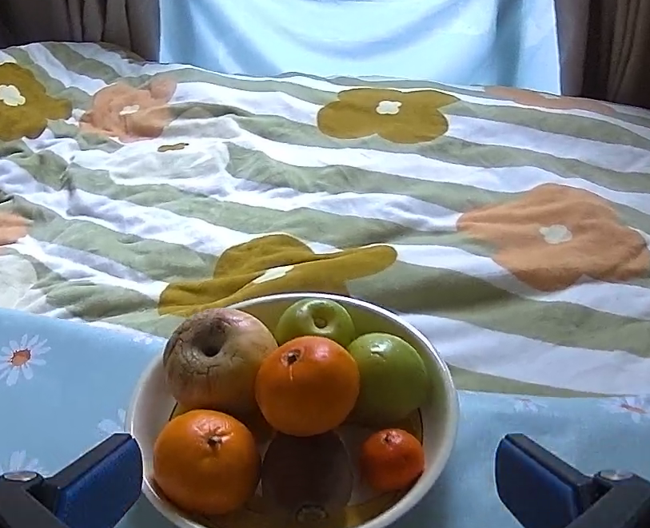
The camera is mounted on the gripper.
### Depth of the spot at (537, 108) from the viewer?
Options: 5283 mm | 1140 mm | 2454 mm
1140 mm

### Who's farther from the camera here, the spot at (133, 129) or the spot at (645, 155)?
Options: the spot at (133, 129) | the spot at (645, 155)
the spot at (133, 129)

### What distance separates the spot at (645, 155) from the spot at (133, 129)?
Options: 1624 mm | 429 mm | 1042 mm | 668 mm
1042 mm

